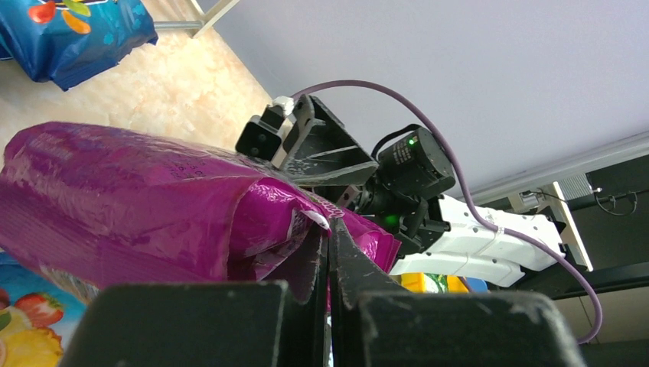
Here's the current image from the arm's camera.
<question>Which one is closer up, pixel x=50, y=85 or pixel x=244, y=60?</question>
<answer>pixel x=50, y=85</answer>
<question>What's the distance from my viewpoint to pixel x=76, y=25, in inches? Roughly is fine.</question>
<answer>10 inches</answer>
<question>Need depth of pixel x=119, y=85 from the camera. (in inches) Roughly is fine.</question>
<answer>14 inches</answer>
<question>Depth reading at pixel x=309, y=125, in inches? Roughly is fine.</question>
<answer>10 inches</answer>
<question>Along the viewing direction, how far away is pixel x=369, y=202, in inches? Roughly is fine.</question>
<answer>14 inches</answer>
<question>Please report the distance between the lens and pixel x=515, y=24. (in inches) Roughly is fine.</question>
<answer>22 inches</answer>
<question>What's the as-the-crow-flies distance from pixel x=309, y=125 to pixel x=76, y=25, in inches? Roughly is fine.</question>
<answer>8 inches</answer>
